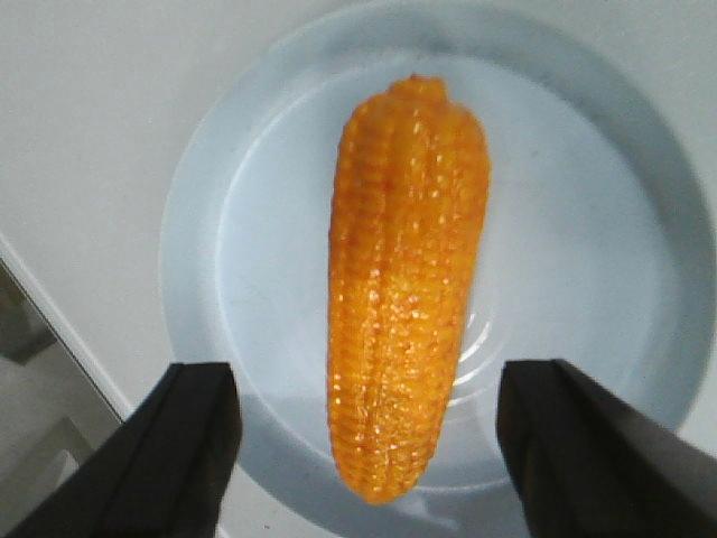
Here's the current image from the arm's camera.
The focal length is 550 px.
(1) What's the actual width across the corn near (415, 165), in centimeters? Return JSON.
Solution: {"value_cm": 4.1}
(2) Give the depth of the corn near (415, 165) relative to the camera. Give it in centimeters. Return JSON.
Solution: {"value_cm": 14.6}
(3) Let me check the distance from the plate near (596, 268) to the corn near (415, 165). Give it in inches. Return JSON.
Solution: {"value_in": 3.0}
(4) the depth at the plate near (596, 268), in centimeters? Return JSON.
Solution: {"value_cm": 18.0}
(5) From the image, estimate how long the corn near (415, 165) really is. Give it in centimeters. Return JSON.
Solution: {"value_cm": 13.5}
